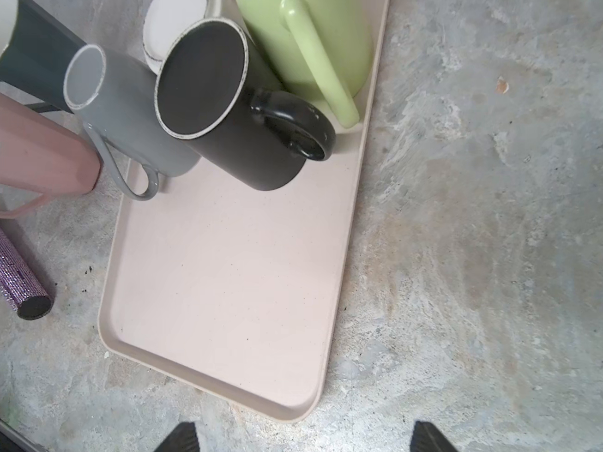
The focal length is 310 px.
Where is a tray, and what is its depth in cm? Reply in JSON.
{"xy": [224, 274], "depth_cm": 29.8}
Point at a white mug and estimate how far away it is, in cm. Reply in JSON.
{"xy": [190, 0], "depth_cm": 23.9}
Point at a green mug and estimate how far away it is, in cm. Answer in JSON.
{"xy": [298, 2], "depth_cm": 18.2}
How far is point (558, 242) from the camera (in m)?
0.20
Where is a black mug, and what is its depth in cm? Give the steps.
Pixel: (224, 107)
Opposite edges: (196, 151), (276, 76)
Span in pixels = √((276 − 196)² + (151 − 76)²) = 110 px
Real span ≈ 7.2 cm
Depth = focal length × real span / span in pixels = 310 × 7.2 / 110 = 20.3 cm
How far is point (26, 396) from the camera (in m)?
0.41
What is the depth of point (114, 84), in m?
0.24
